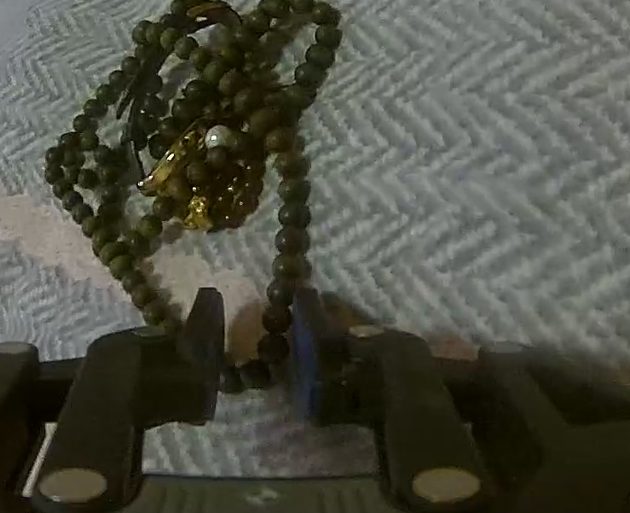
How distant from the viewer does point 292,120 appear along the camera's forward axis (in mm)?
189

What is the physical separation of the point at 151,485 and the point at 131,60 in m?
0.190

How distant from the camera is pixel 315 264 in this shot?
0.165 meters

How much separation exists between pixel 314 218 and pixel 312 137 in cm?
2.8

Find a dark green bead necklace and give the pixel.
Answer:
(210,113)

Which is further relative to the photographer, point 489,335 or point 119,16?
point 119,16

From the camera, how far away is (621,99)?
0.428ft

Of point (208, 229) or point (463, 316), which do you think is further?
point (208, 229)

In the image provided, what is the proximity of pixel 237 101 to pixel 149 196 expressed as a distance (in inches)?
1.72

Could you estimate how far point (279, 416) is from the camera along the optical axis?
14.7 centimetres

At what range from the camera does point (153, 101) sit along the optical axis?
21.2cm

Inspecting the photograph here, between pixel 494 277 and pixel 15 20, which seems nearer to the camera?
pixel 494 277

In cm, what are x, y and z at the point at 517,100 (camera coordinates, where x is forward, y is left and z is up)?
(14.6, -5.0, 3.6)

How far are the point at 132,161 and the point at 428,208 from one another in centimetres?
11.2

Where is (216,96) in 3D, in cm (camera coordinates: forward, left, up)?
(20.0, 3.2, 5.1)

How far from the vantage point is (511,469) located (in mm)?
77

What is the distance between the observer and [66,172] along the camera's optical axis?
224 mm

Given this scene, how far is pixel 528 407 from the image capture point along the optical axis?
0.079 metres
